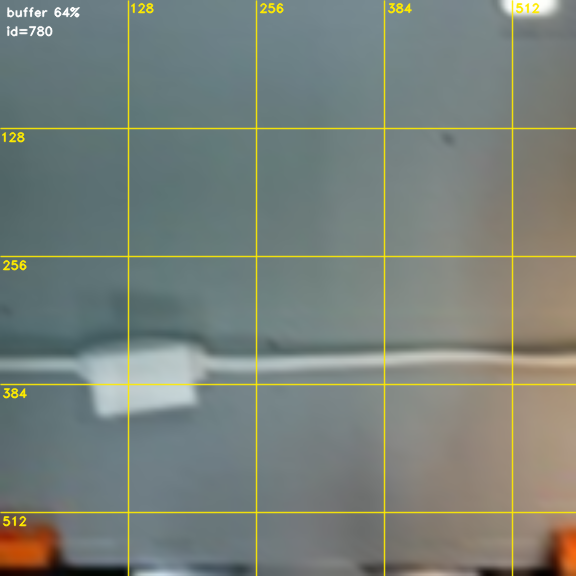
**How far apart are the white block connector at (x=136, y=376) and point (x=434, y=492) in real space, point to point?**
16.3 cm

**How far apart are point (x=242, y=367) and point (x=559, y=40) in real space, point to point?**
19.2 cm

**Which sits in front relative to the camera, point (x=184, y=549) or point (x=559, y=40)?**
Point (x=559, y=40)

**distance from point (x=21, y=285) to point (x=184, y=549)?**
16.5 cm

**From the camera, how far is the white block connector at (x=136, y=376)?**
32.4 cm

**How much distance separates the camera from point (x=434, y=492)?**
37.6 cm

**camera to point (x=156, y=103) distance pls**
30.5 cm

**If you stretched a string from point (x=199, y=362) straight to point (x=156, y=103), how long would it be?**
11.5 cm

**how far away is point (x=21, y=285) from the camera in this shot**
33.5 cm

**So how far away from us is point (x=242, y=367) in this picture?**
33.7 cm

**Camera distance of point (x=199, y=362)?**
33.4 cm

